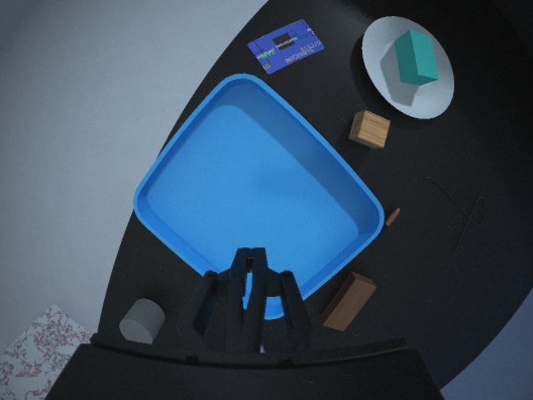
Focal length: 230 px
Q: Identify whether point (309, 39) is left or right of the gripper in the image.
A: right
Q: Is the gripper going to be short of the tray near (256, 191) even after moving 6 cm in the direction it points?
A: yes
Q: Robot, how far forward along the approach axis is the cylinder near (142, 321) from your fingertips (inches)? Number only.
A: 3.5
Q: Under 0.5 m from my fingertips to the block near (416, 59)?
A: yes
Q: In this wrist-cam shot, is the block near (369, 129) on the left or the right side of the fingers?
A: right
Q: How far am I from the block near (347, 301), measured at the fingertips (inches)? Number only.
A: 8.8
